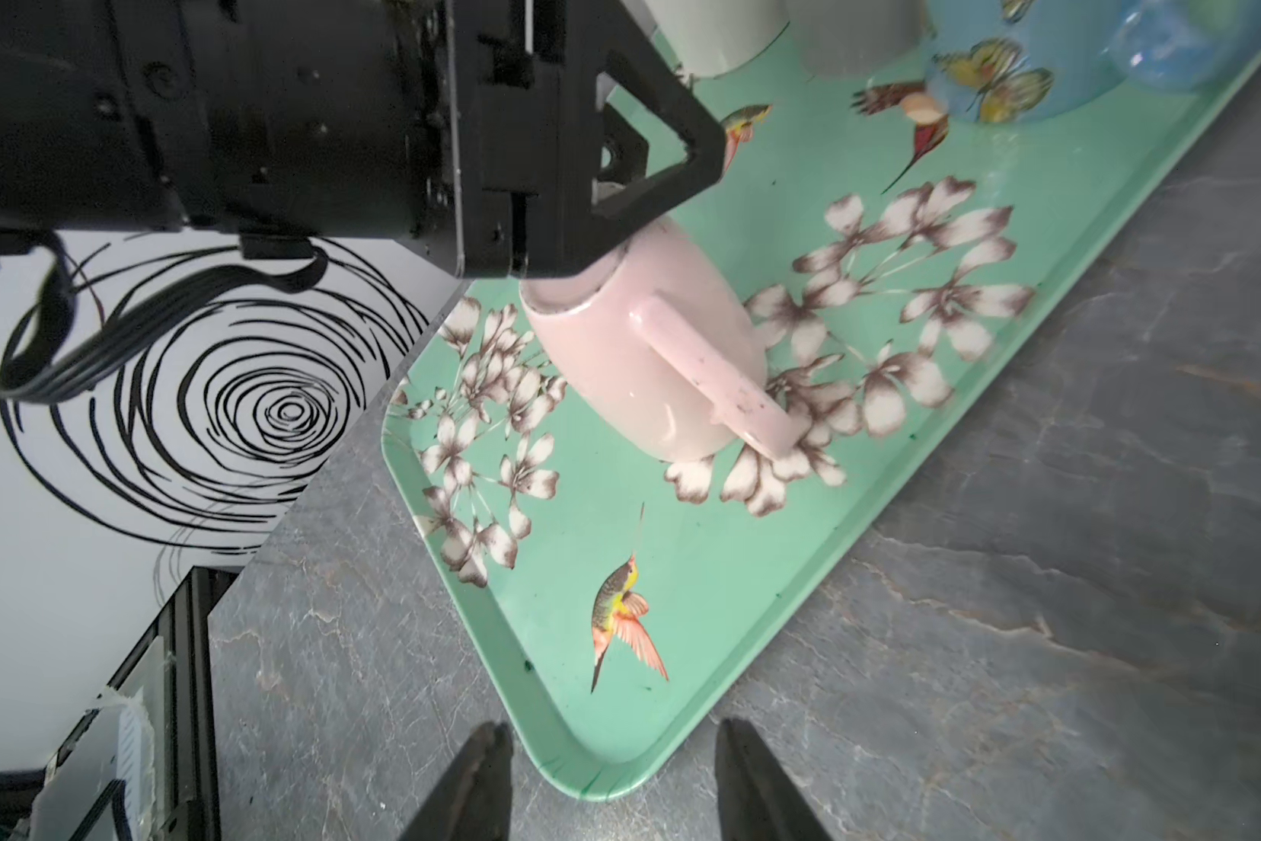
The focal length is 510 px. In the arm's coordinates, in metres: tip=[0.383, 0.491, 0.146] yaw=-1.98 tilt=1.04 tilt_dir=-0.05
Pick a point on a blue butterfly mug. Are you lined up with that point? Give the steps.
Blue butterfly mug: at (1021, 59)
Spot straight below the gripper: (784, 737)
Error right in the image ≈ 0.136 m
Error up in the image ≈ 0.214 m
Image right, in the arm's axes = (cos(yaw), sin(yaw)) = (cos(-1.98), sin(-1.98)) = (-0.398, -0.917)
Image up, in the arm's axes = (-sin(yaw), cos(yaw)) = (0.917, -0.398)
Move = error right * image right + error up * image up = 0.136 * (-0.398, -0.917) + 0.214 * (0.917, -0.398) = (0.142, -0.210) m
Goal = tip + move = (0.383, 0.491) + (0.142, -0.210) = (0.525, 0.281) m
Distance to move = sqrt(0.142^2 + (-0.210)^2) = 0.254 m
Lined up (within 0.02 m)? 0.254 >= 0.02, so no
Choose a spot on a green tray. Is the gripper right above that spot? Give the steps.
Green tray: at (1057, 179)
Spot straight below the gripper: (784, 737)
Error right in the image ≈ 0.141 m
Error up in the image ≈ 0.183 m
Image right, in the arm's axes = (cos(yaw), sin(yaw)) = (cos(-1.98), sin(-1.98)) = (-0.398, -0.917)
Image up, in the arm's axes = (-sin(yaw), cos(yaw)) = (0.917, -0.398)
Move = error right * image right + error up * image up = 0.141 * (-0.398, -0.917) + 0.183 * (0.917, -0.398) = (0.112, -0.202) m
Goal = tip + move = (0.383, 0.491) + (0.112, -0.202) = (0.495, 0.289) m
Distance to move = sqrt(0.112^2 + (-0.202)^2) = 0.231 m
Lined up (within 0.02 m)? 0.231 >= 0.02, so no
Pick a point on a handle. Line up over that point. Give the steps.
Handle: at (747, 410)
Spot straight below the gripper: (784, 737)
Error right in the image ≈ 0.018 m (measured parallel to the ground, though from here the point appears left of the landing spot)
Error up in the image ≈ 0.100 m
Image right, in the arm's axes = (cos(yaw), sin(yaw)) = (cos(-1.98), sin(-1.98)) = (-0.398, -0.917)
Image up, in the arm's axes = (-sin(yaw), cos(yaw)) = (0.917, -0.398)
Move = error right * image right + error up * image up = 0.018 * (-0.398, -0.917) + 0.100 * (0.917, -0.398) = (0.085, -0.056) m
Goal = tip + move = (0.383, 0.491) + (0.085, -0.056) = (0.468, 0.435) m
Distance to move = sqrt(0.085^2 + (-0.056)^2) = 0.102 m
Lined up to begin with (within 0.02 m)? 0.102 >= 0.02, so no
